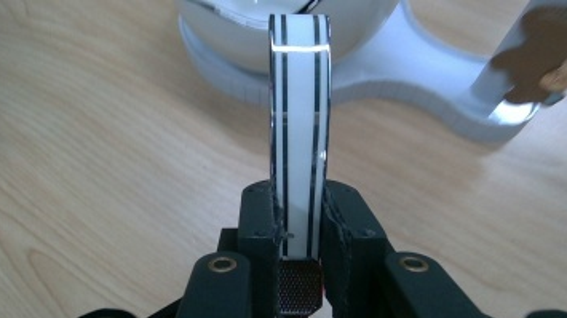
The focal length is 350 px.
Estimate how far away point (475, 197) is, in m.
0.19
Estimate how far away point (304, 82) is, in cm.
8.5
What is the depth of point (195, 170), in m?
0.20
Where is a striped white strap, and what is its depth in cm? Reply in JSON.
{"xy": [299, 31], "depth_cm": 8.4}
